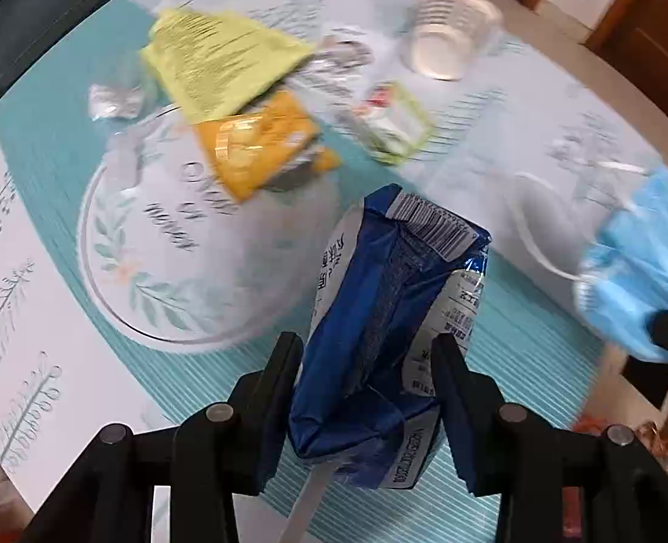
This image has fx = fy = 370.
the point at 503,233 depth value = 255 millimeters.
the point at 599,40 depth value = 1270 millimeters.
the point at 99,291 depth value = 236 millimeters.
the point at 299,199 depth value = 257 millimeters.
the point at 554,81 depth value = 304 millimeters.
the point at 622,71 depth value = 1328 millimeters.
